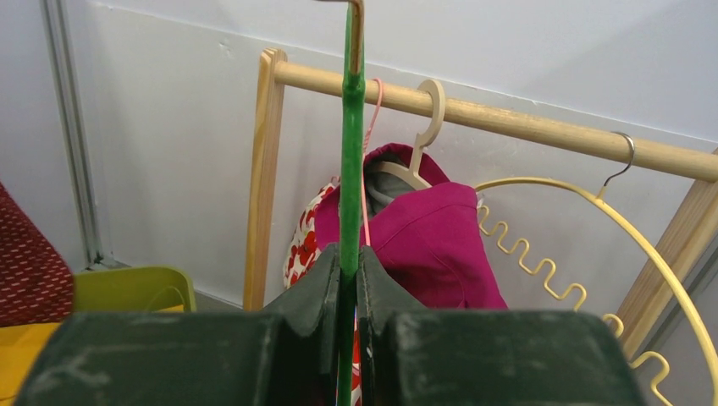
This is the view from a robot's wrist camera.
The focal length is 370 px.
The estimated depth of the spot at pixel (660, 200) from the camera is 555 mm.
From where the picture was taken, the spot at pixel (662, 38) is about 495 mm away.
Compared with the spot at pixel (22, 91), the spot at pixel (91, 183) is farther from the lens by 170 mm.
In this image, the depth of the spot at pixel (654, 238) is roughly 577 mm.
